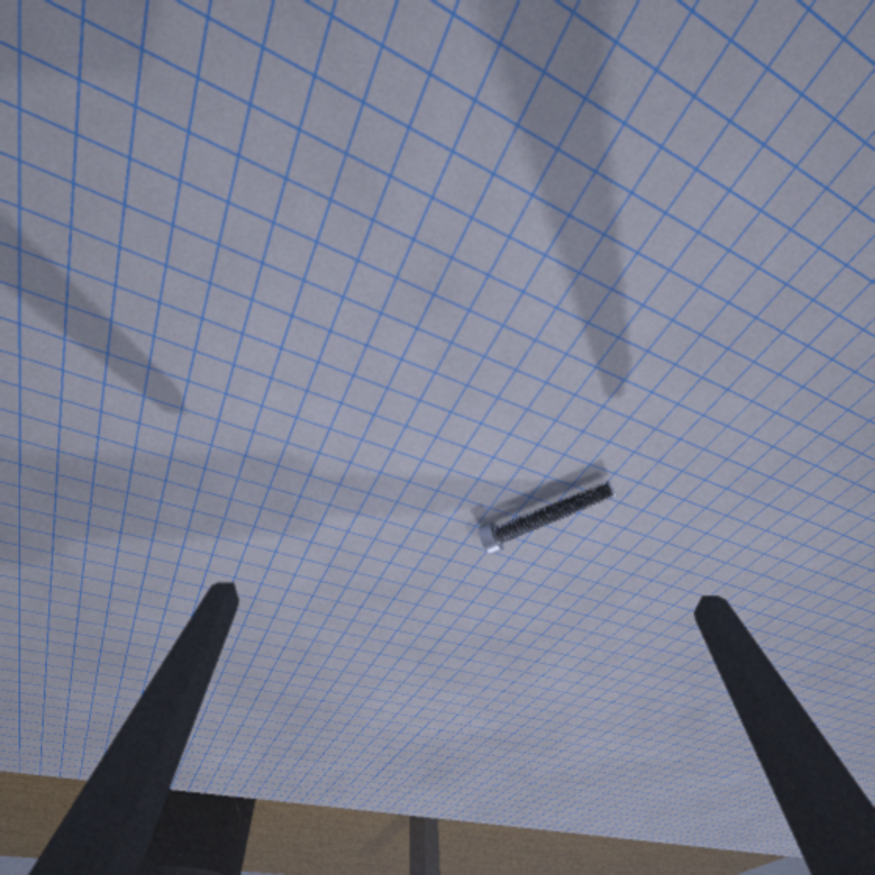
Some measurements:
- fingertip closer (the point at 57,227 or the bolt): bolt
- the point at 785,500 offset from the fingertips along pointing direction (inches): 2
- end effector tip to the point at 817,86 distance (inches): 5
